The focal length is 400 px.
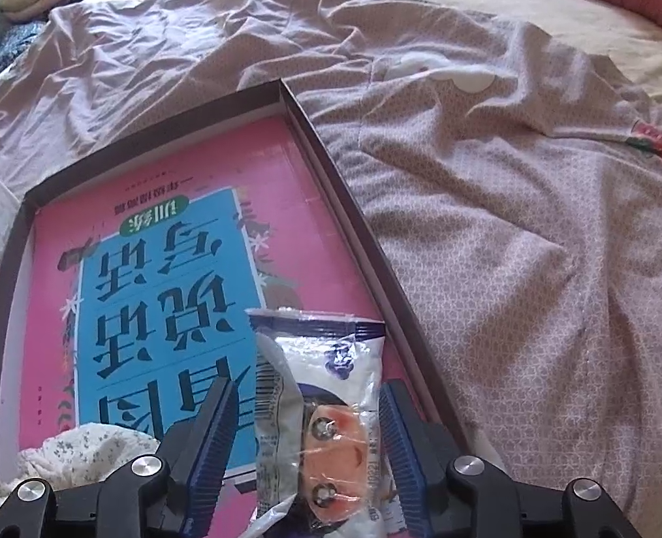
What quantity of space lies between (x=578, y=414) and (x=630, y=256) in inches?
3.67

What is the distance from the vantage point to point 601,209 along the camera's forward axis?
16.7 cm

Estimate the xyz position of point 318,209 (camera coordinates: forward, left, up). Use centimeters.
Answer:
(21.9, 0.7, 3.2)

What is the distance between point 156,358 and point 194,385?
27mm

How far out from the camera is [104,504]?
0.189ft

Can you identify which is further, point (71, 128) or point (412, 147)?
point (71, 128)

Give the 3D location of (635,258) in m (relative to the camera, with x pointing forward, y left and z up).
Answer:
(0.169, -0.162, 0.007)

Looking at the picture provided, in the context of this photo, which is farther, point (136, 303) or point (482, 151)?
point (482, 151)

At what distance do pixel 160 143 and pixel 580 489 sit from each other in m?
0.304

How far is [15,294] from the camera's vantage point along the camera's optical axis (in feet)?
0.689

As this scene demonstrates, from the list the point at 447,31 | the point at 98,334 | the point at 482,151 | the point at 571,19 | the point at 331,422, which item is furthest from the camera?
the point at 571,19

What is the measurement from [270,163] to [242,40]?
0.588ft

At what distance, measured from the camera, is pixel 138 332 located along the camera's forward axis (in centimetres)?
19.1

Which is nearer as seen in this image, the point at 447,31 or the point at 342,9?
the point at 447,31

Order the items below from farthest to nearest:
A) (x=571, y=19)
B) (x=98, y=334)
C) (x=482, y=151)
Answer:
(x=571, y=19) > (x=482, y=151) > (x=98, y=334)

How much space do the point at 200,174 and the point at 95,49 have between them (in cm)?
43.1

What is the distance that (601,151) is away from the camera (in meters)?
0.210

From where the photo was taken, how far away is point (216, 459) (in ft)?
0.279

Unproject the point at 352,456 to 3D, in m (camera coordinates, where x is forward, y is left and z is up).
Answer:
(0.126, -0.008, -0.063)

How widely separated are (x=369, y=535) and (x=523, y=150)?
22.2 centimetres

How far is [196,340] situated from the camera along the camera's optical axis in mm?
183

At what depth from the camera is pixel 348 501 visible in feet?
0.378

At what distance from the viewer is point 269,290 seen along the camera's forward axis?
19.3 centimetres
